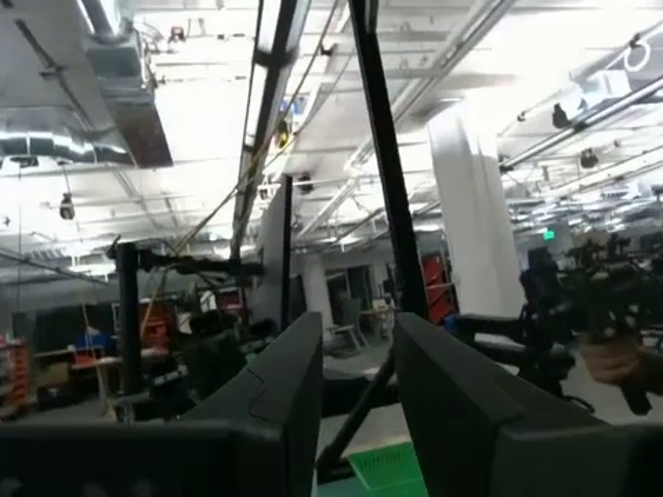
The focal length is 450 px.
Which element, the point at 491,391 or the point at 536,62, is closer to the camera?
the point at 491,391

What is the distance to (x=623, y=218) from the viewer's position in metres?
4.728

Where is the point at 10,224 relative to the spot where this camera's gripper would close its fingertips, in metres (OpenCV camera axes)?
(-3.262, -0.265, 4.287)

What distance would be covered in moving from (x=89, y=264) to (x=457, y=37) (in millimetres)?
4107

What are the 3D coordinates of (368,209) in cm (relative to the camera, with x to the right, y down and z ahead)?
(36.7, -40.1, 458.7)

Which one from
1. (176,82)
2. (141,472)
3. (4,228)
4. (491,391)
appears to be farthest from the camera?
(4,228)

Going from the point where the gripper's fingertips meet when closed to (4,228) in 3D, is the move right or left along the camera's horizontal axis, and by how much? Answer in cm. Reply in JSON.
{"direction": "left", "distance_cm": 330.4}

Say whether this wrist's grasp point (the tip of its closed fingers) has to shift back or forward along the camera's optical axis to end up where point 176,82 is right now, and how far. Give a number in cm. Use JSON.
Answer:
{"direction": "forward", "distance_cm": 291.2}

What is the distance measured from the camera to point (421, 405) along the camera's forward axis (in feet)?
0.279

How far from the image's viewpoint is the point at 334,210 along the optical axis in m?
4.574

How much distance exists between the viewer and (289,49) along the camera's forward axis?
7.226ft

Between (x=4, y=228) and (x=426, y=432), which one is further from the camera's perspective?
(x=4, y=228)

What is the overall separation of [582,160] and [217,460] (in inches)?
216.03

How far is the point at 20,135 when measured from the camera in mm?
3279

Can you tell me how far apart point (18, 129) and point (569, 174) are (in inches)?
200.35

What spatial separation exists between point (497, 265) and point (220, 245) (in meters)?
2.821

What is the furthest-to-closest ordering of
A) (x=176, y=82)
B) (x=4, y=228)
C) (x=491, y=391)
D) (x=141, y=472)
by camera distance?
(x=4, y=228), (x=176, y=82), (x=491, y=391), (x=141, y=472)

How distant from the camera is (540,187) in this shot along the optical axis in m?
4.796

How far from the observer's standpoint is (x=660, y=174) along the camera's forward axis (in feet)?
15.265

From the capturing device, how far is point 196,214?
4955mm

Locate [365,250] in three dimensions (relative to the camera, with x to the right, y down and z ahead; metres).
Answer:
(0.340, 0.022, 4.597)

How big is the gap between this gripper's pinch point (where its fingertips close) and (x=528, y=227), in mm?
5159

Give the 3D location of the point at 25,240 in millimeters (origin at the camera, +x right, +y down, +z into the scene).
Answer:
(-3140, -78, 4458)

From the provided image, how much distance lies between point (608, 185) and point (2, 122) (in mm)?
5571

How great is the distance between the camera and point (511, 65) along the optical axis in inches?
132.49

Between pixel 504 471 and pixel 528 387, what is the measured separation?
0.016 metres
